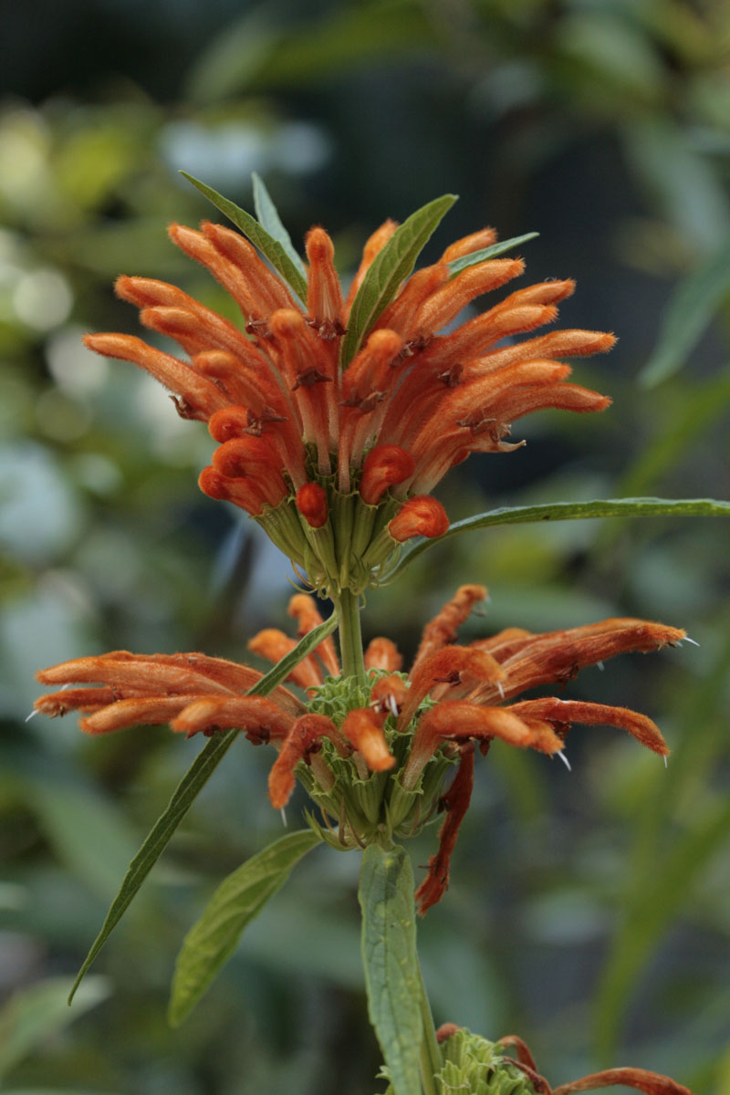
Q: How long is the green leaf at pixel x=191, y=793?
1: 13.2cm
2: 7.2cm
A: 2
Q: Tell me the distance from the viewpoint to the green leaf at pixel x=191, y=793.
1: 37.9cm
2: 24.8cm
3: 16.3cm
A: 2
